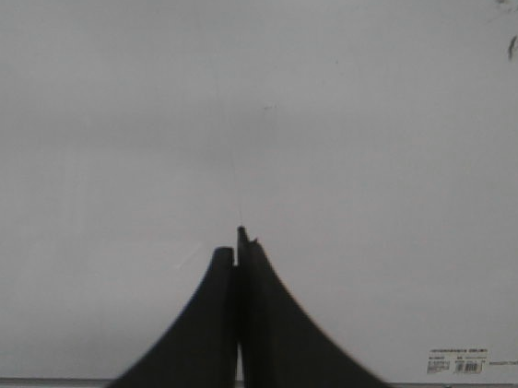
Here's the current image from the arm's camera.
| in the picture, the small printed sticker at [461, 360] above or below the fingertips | Below |
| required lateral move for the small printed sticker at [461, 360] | Right |
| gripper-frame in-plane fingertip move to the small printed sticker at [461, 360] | 186 mm right / 222 mm down |
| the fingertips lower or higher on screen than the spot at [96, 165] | Lower |
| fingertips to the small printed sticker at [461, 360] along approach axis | 200 mm |
